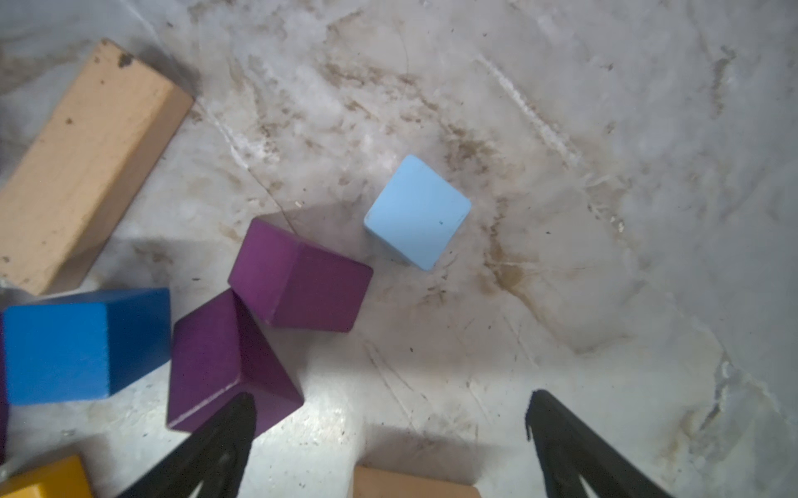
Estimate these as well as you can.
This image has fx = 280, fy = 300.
Prompt: If something struck the purple brick @ (225,362) on its left as seen in the photo, would the purple brick @ (225,362) move toward the middle or the edge of the frame?
Response: the middle

Prompt: Looking at a see-through print of this image from the printed side, is the purple brick @ (225,362) to the right or left of the light blue block @ (419,210)?
Response: left

